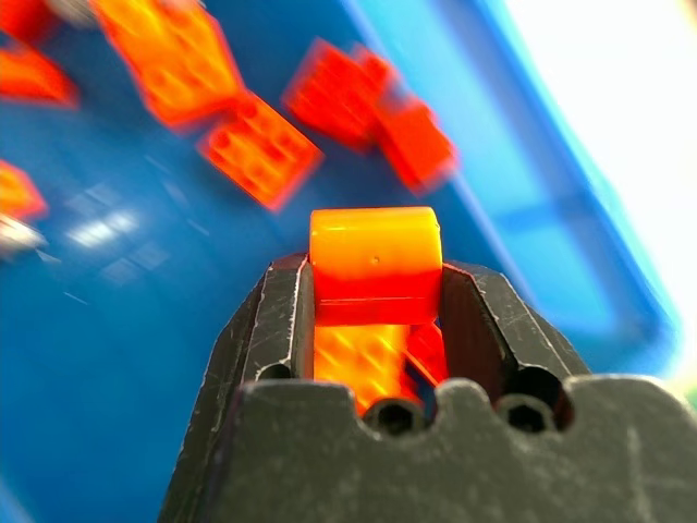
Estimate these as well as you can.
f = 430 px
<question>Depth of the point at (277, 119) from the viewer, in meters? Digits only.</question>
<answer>0.157</answer>
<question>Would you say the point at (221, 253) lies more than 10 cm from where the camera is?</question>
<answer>yep</answer>
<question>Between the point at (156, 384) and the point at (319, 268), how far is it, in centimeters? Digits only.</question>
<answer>9.2</answer>
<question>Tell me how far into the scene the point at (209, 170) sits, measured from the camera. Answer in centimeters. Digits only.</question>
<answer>16.2</answer>
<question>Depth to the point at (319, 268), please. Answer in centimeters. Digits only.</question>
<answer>10.1</answer>
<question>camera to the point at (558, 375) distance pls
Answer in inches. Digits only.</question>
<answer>2.5</answer>
